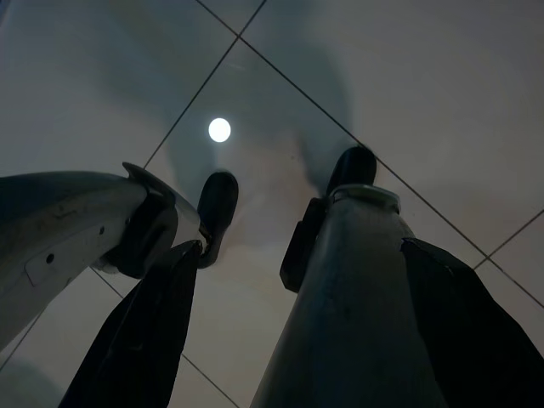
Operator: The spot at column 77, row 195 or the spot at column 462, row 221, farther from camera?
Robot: The spot at column 462, row 221, by depth.
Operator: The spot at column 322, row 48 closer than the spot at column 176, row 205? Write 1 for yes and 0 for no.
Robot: 0
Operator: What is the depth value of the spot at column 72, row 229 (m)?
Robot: The spot at column 72, row 229 sits about 0.217 meters away.
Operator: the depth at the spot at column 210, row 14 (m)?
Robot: 0.598 meters.
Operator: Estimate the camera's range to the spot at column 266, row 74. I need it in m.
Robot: Roughly 0.593 meters from the viewpoint.
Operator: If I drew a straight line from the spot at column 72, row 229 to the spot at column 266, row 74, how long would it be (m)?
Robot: Looks like 0.459 meters.
